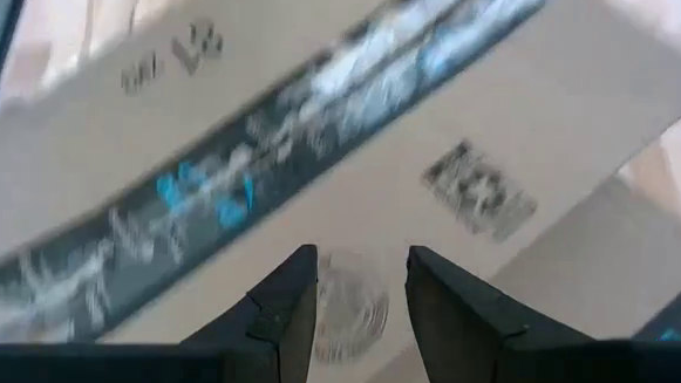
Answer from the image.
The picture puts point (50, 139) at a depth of 9 inches.
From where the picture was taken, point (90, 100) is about 10 inches away.
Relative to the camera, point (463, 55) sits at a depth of 9 inches.
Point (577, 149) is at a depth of 8 inches.
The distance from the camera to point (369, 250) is 8 inches.
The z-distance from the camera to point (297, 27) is 10 inches.
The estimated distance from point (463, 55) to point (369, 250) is 5 inches.
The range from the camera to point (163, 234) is 8 inches.
